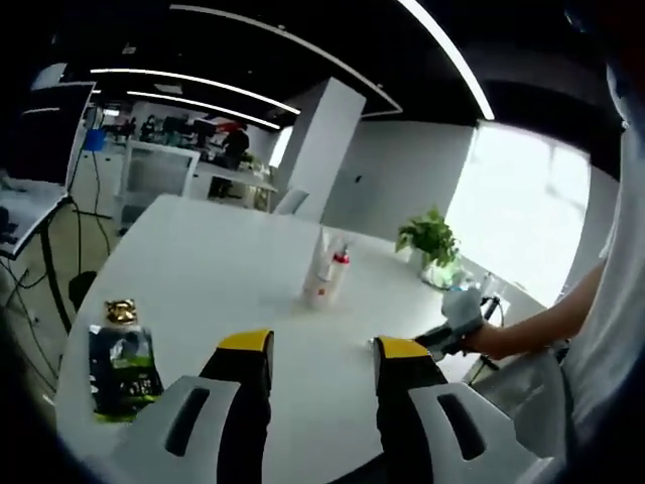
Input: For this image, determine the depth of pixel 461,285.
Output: About 1.123 m from the camera.
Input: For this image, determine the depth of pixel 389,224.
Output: About 3.009 m from the camera.
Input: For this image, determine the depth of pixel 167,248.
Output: About 0.454 m from the camera.
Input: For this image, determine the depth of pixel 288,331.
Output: About 0.381 m from the camera.
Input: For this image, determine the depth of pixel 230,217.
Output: About 0.886 m from the camera.
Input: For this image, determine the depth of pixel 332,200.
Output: About 3.980 m from the camera.
